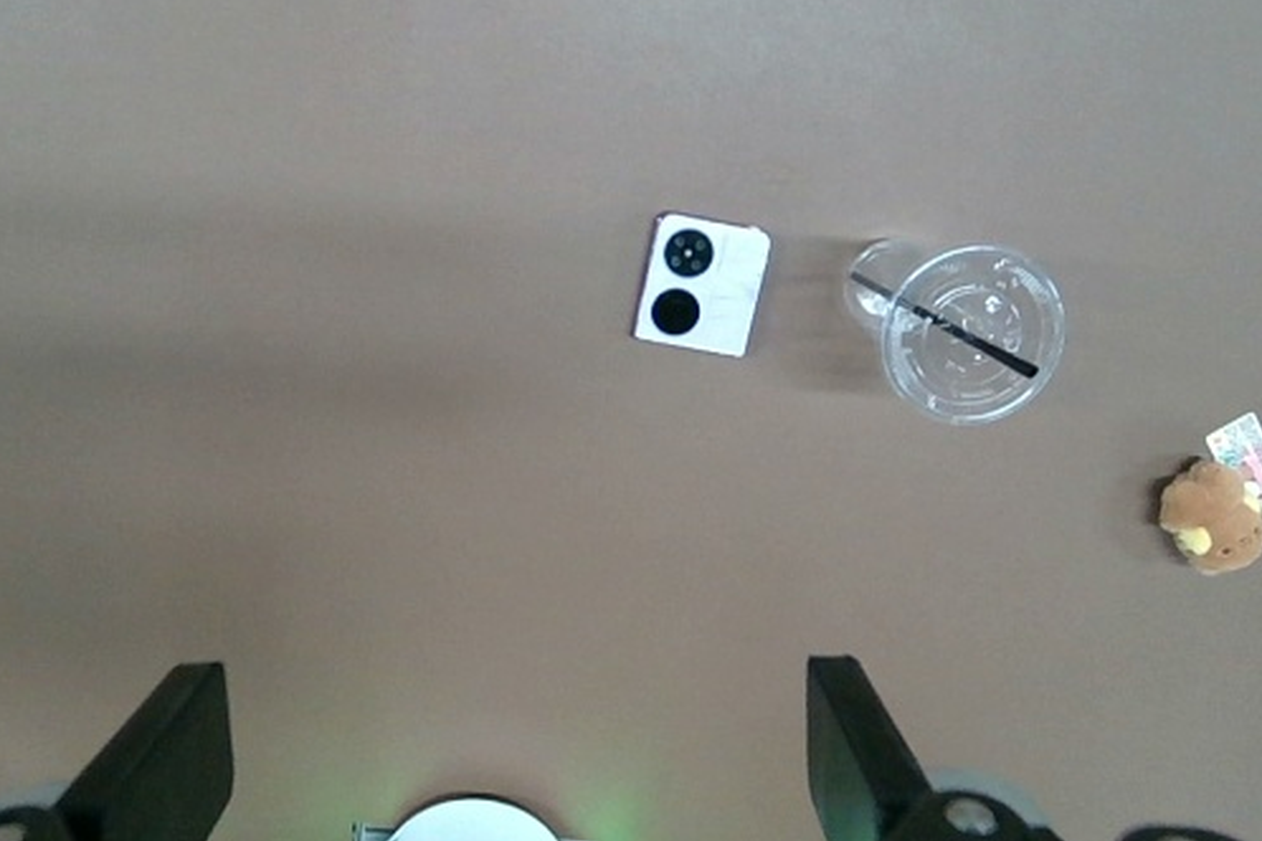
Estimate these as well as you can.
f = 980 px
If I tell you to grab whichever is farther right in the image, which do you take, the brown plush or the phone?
the brown plush
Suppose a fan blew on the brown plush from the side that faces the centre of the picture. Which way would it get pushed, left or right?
right
